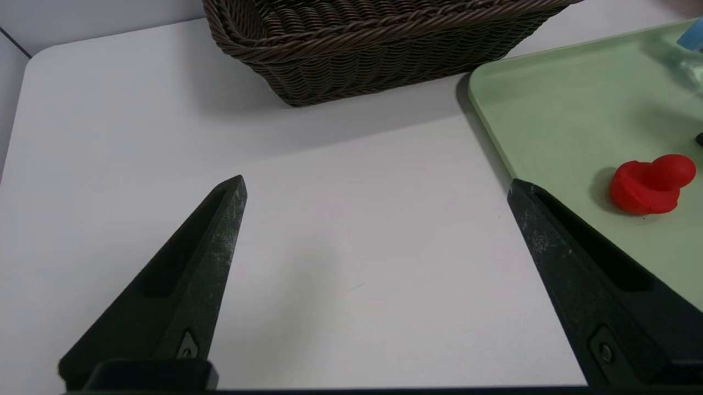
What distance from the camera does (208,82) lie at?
35.7 centimetres

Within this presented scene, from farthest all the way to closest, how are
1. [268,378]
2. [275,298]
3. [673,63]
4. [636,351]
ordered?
1. [673,63]
2. [275,298]
3. [268,378]
4. [636,351]

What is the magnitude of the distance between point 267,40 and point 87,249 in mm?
216

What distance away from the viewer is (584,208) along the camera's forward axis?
0.281 m

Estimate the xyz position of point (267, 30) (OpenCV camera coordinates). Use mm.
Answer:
(-88, -180, 373)

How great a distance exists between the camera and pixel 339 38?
0.240 m

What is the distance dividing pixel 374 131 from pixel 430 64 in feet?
0.257

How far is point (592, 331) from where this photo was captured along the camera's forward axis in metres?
0.080

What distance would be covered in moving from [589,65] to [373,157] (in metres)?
0.243

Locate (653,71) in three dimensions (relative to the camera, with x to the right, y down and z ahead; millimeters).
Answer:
(298, -127, 346)

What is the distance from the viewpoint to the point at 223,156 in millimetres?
315

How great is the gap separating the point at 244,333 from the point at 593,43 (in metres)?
0.420

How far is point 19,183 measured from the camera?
0.308m

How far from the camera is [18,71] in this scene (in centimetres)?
37.0

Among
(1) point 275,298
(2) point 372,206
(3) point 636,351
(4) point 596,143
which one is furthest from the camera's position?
(4) point 596,143

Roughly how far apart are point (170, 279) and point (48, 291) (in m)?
0.269

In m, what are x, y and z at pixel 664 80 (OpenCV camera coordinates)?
(0.304, -0.116, 0.339)

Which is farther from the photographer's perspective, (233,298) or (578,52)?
(578,52)

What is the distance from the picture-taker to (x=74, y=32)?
38.3 centimetres

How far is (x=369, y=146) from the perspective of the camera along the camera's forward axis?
1.034ft

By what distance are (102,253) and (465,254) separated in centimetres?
28.3

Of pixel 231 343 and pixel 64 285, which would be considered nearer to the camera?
pixel 231 343

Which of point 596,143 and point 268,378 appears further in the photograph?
point 596,143
